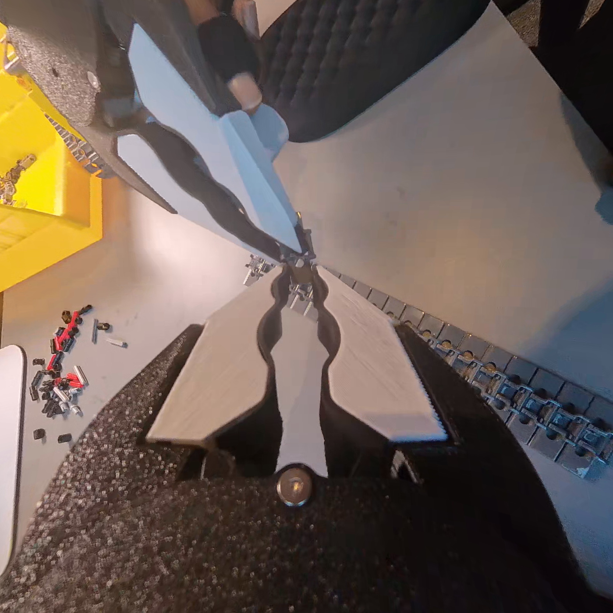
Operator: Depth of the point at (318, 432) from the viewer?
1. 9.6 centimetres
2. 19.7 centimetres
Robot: 2.
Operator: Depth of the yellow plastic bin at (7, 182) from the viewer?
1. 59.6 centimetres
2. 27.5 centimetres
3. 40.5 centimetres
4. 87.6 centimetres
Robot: 3.
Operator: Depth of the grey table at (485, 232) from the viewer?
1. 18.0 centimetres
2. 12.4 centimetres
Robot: 1.
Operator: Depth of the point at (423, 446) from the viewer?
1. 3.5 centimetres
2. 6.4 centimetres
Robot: 2.
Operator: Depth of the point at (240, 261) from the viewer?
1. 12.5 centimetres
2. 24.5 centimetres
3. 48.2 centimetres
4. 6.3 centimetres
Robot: 2.
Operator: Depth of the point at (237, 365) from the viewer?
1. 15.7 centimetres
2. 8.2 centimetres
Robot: 2.
